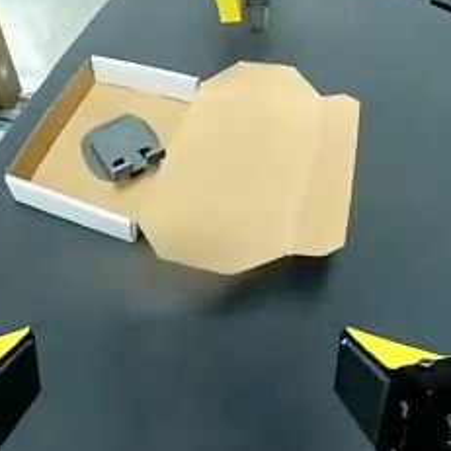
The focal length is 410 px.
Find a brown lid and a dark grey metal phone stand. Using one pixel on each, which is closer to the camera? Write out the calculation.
Brown lid: pixel (250, 168), depth: about 37.9 cm
Dark grey metal phone stand: pixel (123, 141), depth: about 43.4 cm
Comparison: 37.9 < 43.4
Answer: brown lid
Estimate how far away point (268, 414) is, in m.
0.306
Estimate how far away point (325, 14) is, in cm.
61.9
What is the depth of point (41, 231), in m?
0.392
